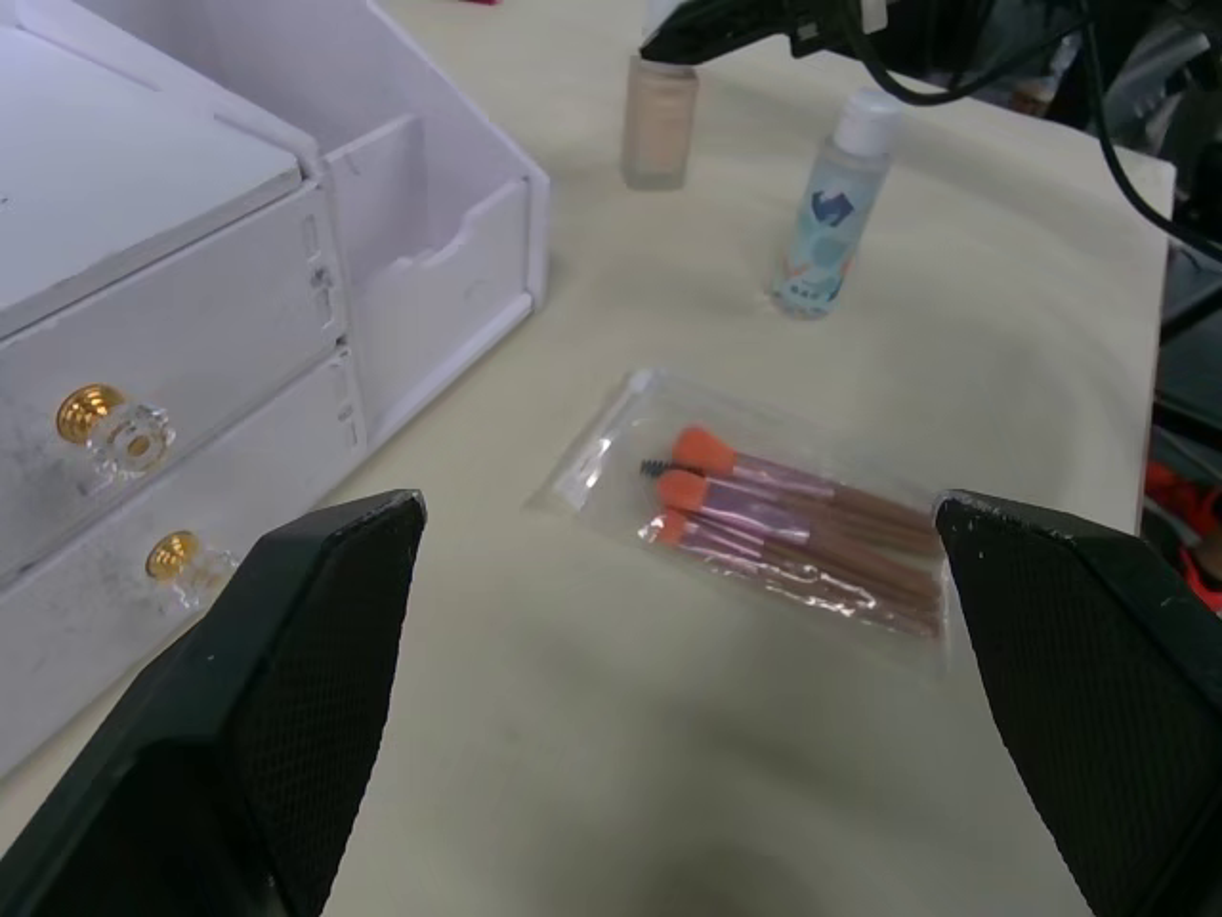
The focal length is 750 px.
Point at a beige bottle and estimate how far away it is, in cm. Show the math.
Position in the image: (661, 119)
Edge pixels: (649, 189), (665, 64)
Span in the image = √((665 − 649)² + (189 − 64)²) = 126 px
Real span ≈ 7.0 cm
Distance = focal length × real span ÷ span in the image = 750 × 7.0 ÷ 126 = 41.7 cm
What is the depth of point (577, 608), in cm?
24.7
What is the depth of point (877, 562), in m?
0.268
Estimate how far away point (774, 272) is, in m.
0.397
